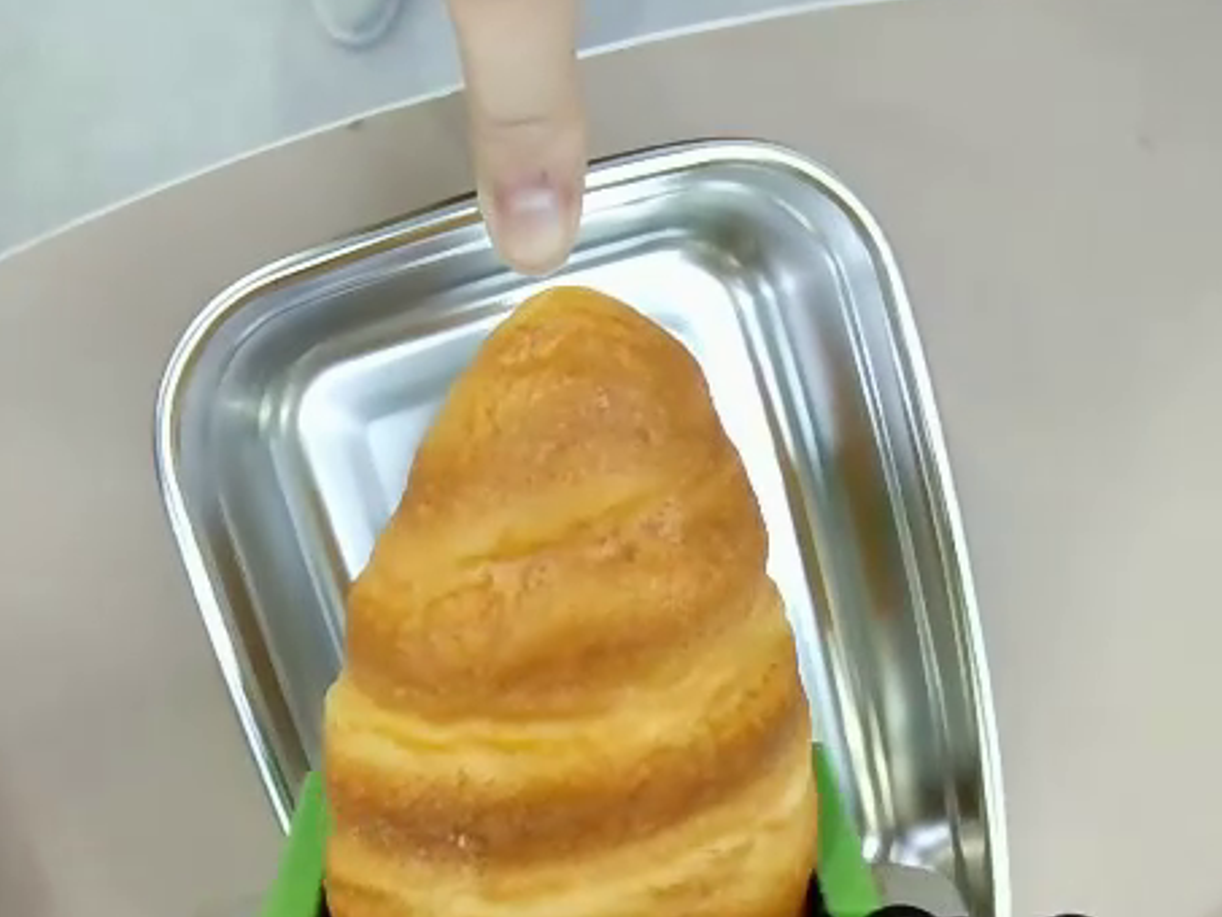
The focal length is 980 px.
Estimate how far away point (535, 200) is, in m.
0.139
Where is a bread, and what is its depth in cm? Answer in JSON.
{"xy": [575, 842], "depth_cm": 9.9}
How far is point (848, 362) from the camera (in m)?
0.176
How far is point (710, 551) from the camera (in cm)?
10.0
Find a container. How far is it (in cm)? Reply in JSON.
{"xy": [311, 373], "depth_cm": 19.6}
